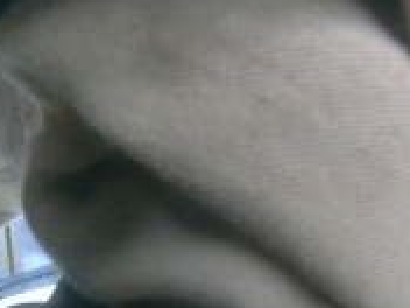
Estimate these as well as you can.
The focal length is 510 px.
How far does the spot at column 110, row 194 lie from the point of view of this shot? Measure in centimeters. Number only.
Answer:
6.5
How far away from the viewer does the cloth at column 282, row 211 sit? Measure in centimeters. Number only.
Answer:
5.4
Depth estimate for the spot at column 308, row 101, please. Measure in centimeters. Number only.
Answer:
5.5
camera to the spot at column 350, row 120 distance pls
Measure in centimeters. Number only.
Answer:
5.4
